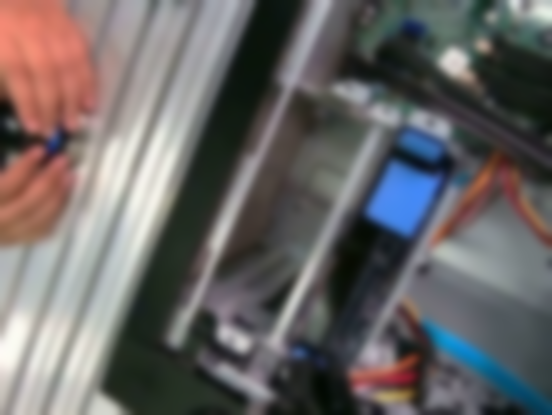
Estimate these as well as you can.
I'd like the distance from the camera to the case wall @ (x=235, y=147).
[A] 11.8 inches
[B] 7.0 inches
B

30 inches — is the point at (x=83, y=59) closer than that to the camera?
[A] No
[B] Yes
B

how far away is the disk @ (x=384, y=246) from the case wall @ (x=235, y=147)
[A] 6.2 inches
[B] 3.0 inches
B

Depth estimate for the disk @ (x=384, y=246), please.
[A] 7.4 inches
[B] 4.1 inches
A

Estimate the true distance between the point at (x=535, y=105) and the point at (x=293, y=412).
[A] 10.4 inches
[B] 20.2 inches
A

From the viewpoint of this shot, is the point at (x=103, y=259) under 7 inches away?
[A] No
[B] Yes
A

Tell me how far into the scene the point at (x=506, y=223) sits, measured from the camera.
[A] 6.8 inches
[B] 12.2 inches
B

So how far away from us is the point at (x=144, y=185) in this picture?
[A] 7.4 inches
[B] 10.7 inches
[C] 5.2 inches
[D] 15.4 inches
D

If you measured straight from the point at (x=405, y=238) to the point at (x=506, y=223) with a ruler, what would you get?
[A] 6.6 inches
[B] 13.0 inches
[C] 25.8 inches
A

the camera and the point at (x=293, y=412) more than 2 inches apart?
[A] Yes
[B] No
A

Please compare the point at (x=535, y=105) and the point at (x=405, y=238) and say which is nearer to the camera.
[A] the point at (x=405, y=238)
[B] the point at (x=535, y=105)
A

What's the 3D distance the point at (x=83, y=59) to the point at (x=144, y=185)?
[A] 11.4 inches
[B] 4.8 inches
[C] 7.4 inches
B

